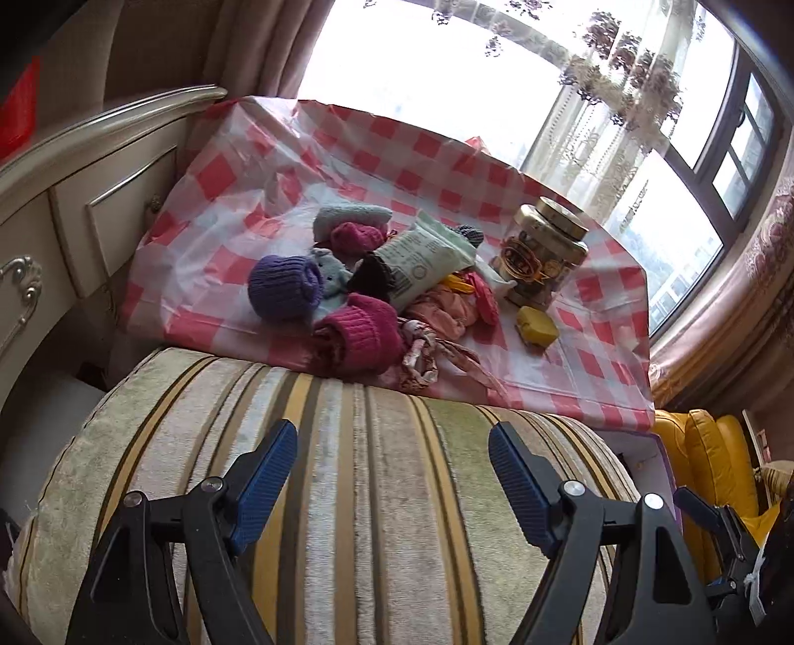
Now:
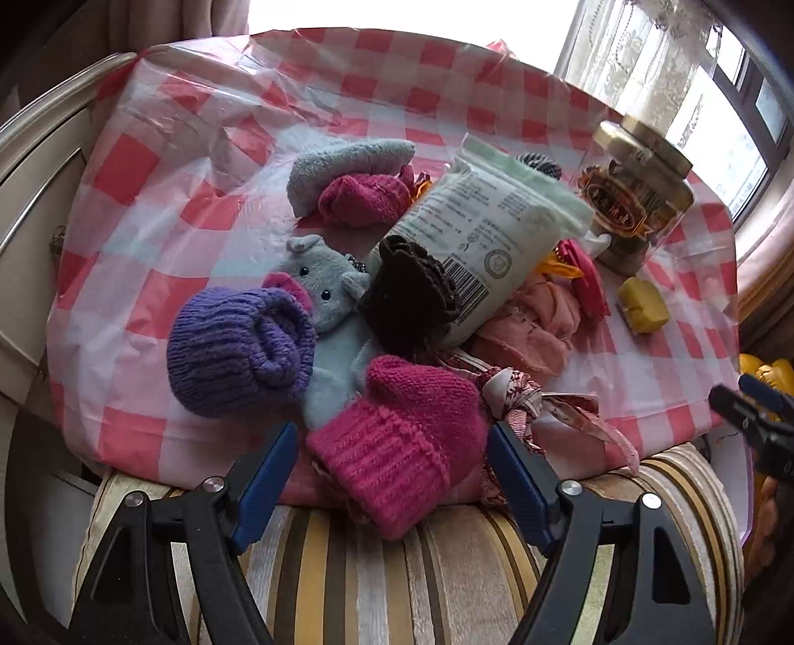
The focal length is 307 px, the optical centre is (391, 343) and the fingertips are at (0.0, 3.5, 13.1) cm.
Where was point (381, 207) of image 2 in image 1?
[365, 243]
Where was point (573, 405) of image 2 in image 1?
[457, 350]
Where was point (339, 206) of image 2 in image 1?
[342, 239]
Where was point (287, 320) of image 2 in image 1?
[314, 276]
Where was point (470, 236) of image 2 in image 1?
[407, 258]
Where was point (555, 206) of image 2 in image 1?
[457, 248]
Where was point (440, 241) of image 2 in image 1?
[392, 260]
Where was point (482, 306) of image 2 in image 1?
[408, 291]
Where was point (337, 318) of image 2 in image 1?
[333, 290]
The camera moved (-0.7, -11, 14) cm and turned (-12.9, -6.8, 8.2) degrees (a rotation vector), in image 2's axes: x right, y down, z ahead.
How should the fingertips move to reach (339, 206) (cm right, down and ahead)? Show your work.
Same point in image 1: (342, 239)
Lens distortion: small
With the camera's turn undone = (342, 239) rotated by (12.9, 6.8, -8.2) degrees = (355, 163)
Parallax in y = 163 - 206 = -43 px
Pixels from centre = 163 - 343 = -180 px
Depth = (focal length · move down - pixels from centre · move ahead) / parallax = (307 · (-11) - (-180) · 14) / (-43) = (-3377 - (-2520)) / (-43) = -857 / (-43) = 19.9 cm
Right of the camera ≈ -3.7 cm
Down from the camera ≈ -9.7 cm
From the fingertips = (right, down, depth) - fingertips = (-3.7, -9.7, 19.9) - (0.0, 3.5, 13.1) = (-3.7, -13.2, 6.8) cm
Is that point where the fingertips would close? no
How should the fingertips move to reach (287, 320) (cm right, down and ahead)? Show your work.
Same point in image 1: (314, 276)
Lens distortion: small
With the camera's turn undone = (314, 276) rotated by (12.9, 6.8, -8.2) degrees = (333, 212)
Parallax in y = 212 - 320 = -108 px
Pixels from centre = 212 - 343 = -131 px
Depth = (focal length · move down - pixels from centre · move ahead) / parallax = (307 · (-11) - (-131) · 14) / (-108) = (-3377 - (-1834)) / (-108) = -1543 / (-108) = 14.3 cm
Right of the camera ≈ -5.1 cm
Down from the camera ≈ -1.1 cm
From the fingertips = (right, down, depth) - fingertips = (-5.1, -1.1, 14.3) - (0.0, 3.5, 13.1) = (-5.1, -4.6, 1.2) cm
Is that point where the fingertips would close? no
